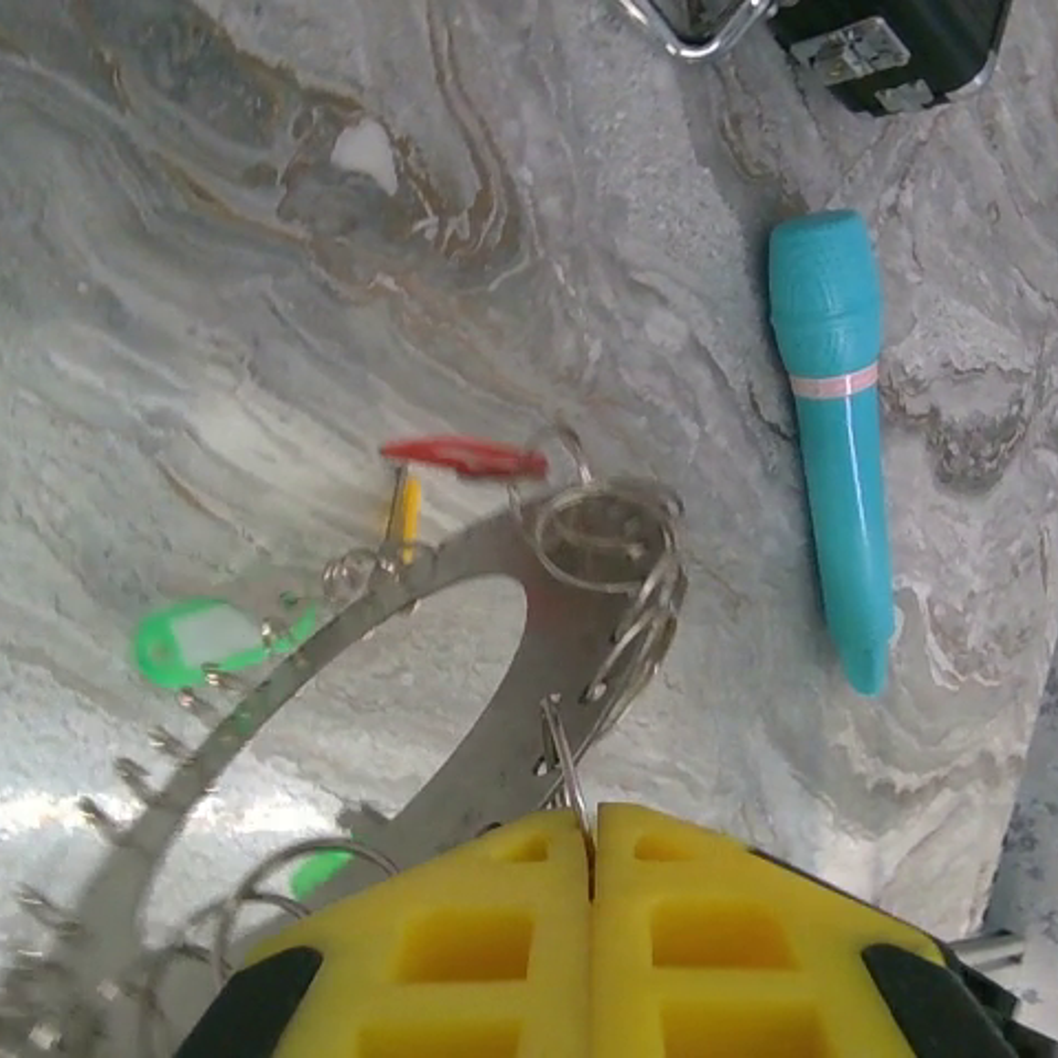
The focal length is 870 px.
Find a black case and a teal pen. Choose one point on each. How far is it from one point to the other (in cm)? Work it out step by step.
Black case: pixel (893, 56), depth ≈ 32.7 cm
Teal pen: pixel (823, 276), depth ≈ 33.9 cm
Offset across the image ≈ 8.5 cm
Depth offset = 33.9 − 32.7 = 1.2 cm
Total distance = √(offset across the image² + depth offset²) = √(8.5² + 1.2²) = 8.6 cm
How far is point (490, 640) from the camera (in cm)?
31.1
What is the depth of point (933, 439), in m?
0.47
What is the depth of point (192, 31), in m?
0.22
